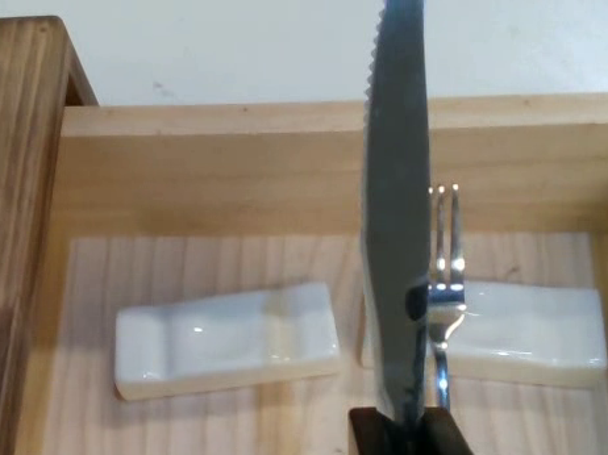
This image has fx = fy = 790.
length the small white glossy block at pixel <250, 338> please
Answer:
The longest visible dimension of the small white glossy block at pixel <250, 338> is 10.2 centimetres.
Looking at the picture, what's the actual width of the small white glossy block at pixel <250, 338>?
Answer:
The small white glossy block at pixel <250, 338> measures 4.3 centimetres across.
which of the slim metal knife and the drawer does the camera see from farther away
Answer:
As for the slim metal knife and the drawer, the farther away is the drawer.
